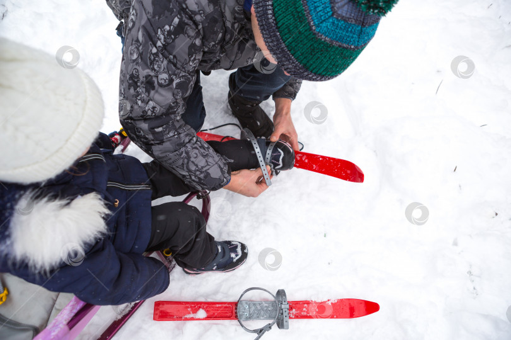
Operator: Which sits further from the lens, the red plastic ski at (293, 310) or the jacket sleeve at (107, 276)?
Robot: red plastic ski
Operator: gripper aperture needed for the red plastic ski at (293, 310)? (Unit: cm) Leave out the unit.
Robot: 5.4
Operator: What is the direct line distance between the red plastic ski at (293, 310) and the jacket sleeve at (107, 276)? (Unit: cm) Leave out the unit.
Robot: 58.1
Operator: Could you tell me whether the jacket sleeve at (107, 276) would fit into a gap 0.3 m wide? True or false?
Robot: True
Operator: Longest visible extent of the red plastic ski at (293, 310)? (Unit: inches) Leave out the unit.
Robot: 27.9
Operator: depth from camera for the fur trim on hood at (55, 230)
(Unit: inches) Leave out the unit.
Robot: 27.6
